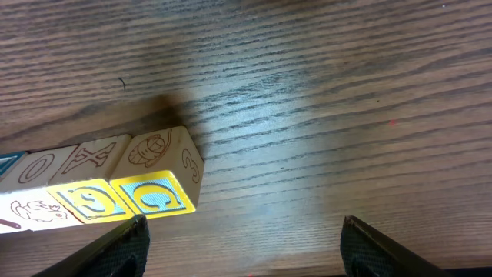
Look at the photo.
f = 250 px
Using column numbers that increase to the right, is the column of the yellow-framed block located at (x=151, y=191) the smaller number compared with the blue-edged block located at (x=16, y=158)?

No

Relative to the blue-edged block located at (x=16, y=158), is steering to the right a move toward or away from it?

Away from

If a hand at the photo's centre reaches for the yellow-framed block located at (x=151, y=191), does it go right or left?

Left

